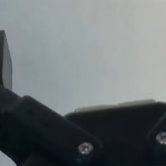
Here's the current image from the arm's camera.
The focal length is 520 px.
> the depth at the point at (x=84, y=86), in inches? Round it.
around 21 inches
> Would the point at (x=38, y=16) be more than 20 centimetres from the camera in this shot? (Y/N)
Y
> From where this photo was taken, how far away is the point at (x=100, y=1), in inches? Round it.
around 18 inches
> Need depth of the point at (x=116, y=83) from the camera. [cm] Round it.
around 52 centimetres
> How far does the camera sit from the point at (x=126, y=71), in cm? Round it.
around 51 centimetres
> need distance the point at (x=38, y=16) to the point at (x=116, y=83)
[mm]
around 107 millimetres
